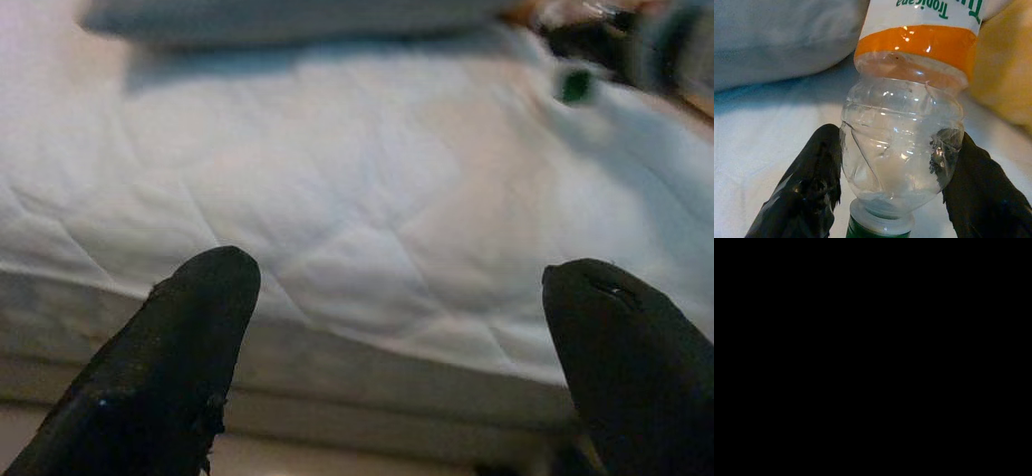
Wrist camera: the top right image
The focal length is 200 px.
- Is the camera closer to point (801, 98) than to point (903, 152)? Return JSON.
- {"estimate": false}
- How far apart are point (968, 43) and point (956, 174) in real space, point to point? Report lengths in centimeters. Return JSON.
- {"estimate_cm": 4.8}
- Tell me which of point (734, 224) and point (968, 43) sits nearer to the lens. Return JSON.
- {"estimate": "point (968, 43)"}
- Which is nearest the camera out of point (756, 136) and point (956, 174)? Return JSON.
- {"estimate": "point (956, 174)"}
